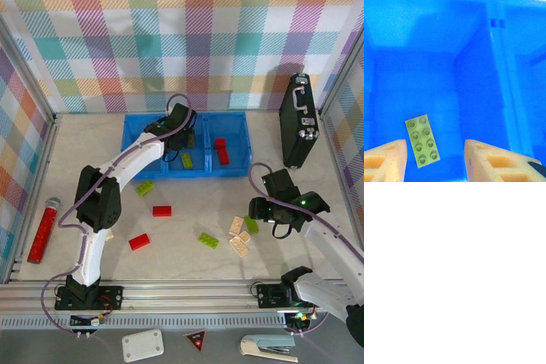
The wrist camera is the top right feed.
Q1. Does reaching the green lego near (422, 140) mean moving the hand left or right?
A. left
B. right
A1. A

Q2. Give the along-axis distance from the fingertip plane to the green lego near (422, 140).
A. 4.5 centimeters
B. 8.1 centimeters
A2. B

